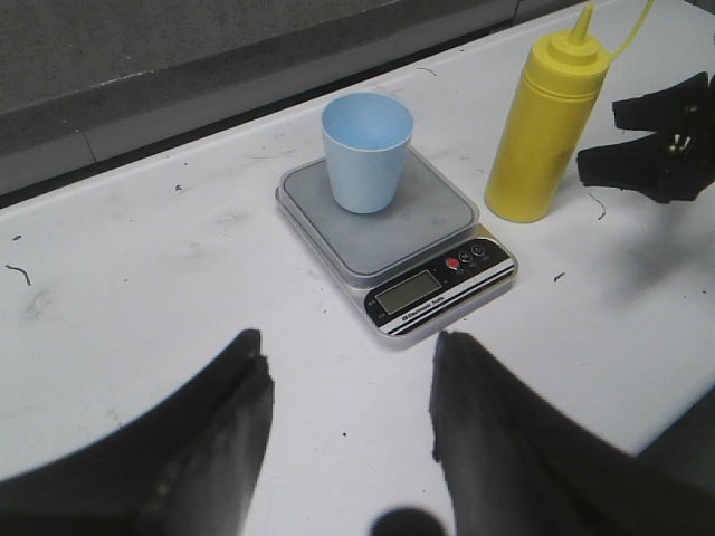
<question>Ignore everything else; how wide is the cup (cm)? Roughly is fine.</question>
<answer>~6 cm</answer>
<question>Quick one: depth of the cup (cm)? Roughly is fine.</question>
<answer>~46 cm</answer>
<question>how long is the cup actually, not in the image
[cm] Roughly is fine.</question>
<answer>~10 cm</answer>
